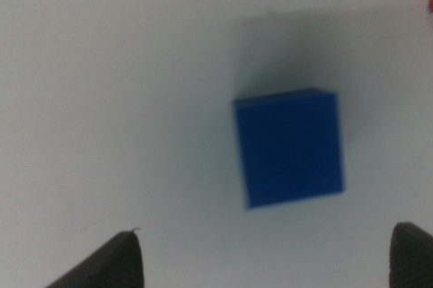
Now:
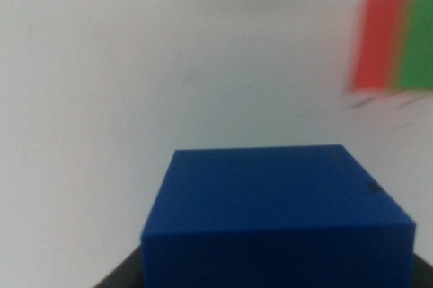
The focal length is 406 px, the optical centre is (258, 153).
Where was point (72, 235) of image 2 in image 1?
[164, 175]
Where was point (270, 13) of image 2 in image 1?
out of view
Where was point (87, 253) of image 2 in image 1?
[180, 193]
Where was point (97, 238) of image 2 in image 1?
[189, 177]
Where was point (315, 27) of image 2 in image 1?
out of view
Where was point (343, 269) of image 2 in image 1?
moved
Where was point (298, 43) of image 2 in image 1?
out of view
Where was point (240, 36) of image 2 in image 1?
out of view
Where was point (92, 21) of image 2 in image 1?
out of view
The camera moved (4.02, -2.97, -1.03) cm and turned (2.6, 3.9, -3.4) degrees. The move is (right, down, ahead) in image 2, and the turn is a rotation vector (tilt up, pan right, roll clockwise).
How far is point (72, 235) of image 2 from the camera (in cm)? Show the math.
Same point in image 1: (164, 175)
Lens distortion: small
Corrected for the turn = (164, 175) rotated by (-2.6, -3.9, 3.4) degrees = (132, 188)
Parallax in x = 132 - 72 = 60 px
Pixels from centre = 132 - 258 = -126 px
Depth = (focal length · move right - pixels from centre · move ahead) / parallax = (406 · 4.02 - (-126) · (-1.03)) / 60 = (1632.12 - 129.78) / 60 = 1502.34 / 60 = 25.0 cm
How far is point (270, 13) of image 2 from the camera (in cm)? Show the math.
Same point in image 1: out of view, so can't triangulate
Depth ≈ 23.6 cm
